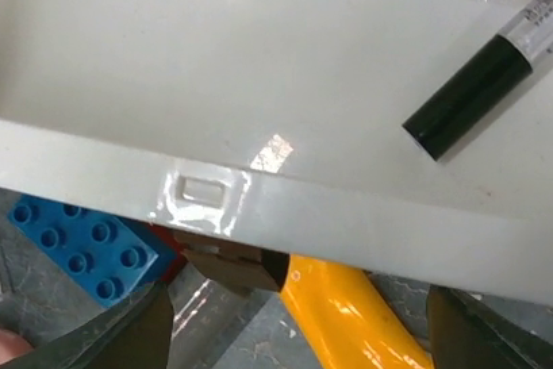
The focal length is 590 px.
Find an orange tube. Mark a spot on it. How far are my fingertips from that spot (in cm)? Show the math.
Where the fingertips would meet: pixel (297, 295), depth ≈ 15.0 cm
Orange tube: pixel (372, 358), depth ≈ 23.7 cm
Ahead = object depth - fingertip depth = 23.7 - 15.0 = 8.7 cm
Right of the fingertips ≈ 2.9 cm
Down from the fingertips ≈ 3.6 cm
Straight-line distance = √(ahead² + right² + down²) = √(8.7² + 2.9² + 3.6²) = 9.9 cm
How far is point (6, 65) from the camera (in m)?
0.190
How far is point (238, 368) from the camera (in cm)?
26.2
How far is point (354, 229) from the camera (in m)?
0.109
